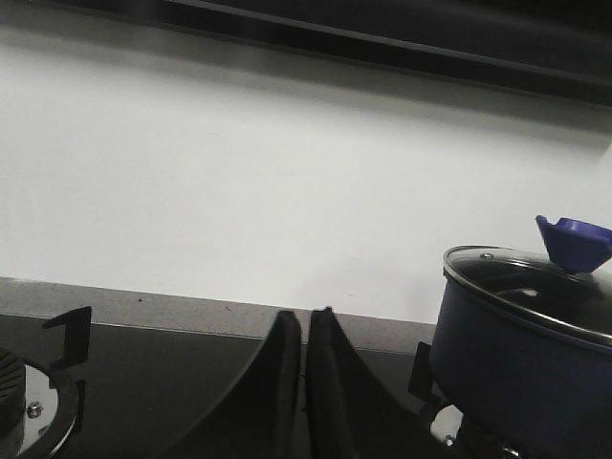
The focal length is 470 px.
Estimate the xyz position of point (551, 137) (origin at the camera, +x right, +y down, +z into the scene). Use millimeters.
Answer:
(302, -91, 587)

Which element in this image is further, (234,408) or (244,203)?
(244,203)

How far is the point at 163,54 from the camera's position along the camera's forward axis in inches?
20.14

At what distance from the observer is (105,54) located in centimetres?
50.5

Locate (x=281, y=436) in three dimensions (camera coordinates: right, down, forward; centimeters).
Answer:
(-0.3, 2.9, 6.2)

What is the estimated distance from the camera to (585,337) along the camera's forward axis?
0.258 metres

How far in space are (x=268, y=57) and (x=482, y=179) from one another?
11.80 inches

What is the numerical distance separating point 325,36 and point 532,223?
361mm

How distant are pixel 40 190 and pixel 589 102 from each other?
618mm

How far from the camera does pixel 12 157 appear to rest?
523 millimetres

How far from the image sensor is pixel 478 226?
23.80 inches

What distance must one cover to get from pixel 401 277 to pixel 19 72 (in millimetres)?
497

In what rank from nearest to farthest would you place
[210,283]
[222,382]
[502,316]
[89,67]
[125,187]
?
[502,316] → [222,382] → [89,67] → [125,187] → [210,283]

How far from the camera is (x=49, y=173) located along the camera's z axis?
0.532 meters

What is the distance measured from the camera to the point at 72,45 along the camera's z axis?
0.500m

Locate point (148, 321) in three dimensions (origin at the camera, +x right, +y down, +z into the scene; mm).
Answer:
(-171, 121, 514)

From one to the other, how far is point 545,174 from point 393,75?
0.768ft

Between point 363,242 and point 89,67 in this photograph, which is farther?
point 363,242

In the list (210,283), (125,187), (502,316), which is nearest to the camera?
(502,316)

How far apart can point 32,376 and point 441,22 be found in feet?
1.638

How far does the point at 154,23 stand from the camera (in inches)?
17.95

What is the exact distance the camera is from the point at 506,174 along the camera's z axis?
592 mm

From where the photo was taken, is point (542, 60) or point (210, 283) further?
point (210, 283)
